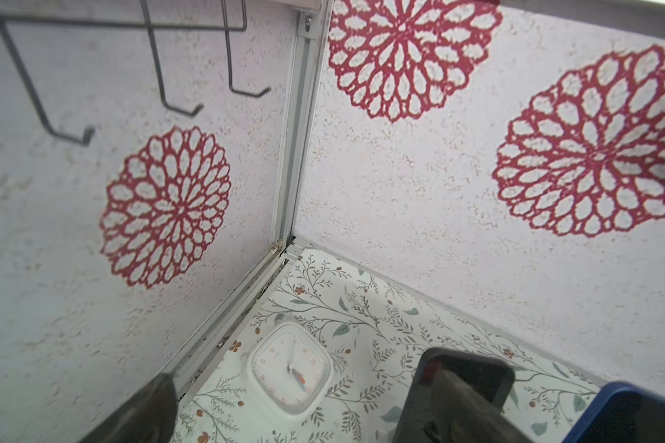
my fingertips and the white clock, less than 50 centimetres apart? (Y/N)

Y

